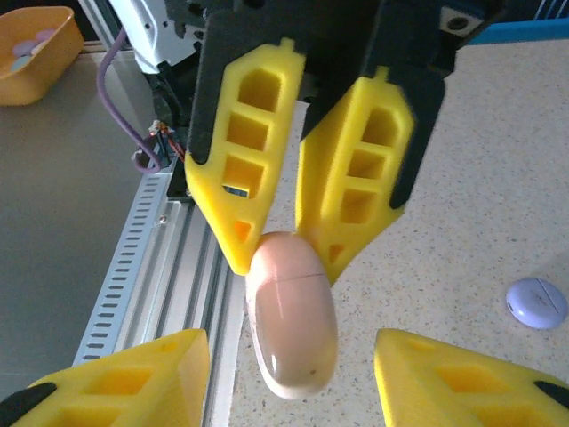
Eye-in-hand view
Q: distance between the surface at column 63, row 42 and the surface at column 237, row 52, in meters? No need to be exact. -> About 0.77 meters, straight-line.
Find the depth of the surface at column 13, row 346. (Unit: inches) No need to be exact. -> The surface at column 13, row 346 sits about 15 inches away.
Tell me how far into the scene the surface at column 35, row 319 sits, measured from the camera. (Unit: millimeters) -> Looks like 391 millimeters.
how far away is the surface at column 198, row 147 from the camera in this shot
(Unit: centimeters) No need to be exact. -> About 9 centimeters.
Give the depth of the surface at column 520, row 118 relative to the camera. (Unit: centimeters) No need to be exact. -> I'd estimate 49 centimeters.
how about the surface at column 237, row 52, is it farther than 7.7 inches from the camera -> nope
